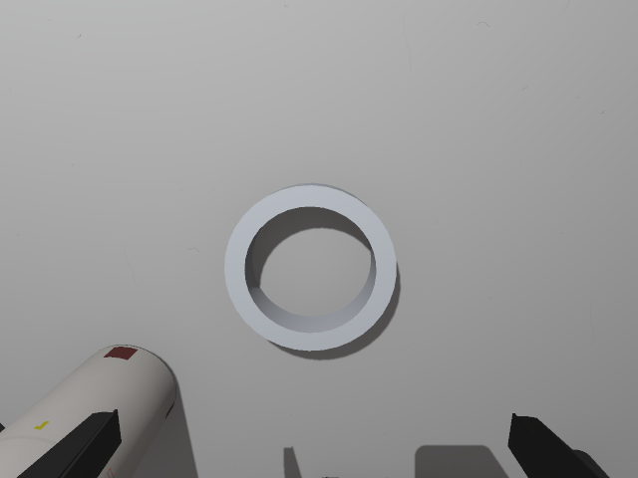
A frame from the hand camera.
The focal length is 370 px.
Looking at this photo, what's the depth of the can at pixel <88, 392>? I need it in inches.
7.7 in, roughly.

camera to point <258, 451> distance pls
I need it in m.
The depth is 0.266 m.

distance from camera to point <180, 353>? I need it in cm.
25.0 cm.

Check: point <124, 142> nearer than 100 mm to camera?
no

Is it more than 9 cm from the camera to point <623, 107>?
yes

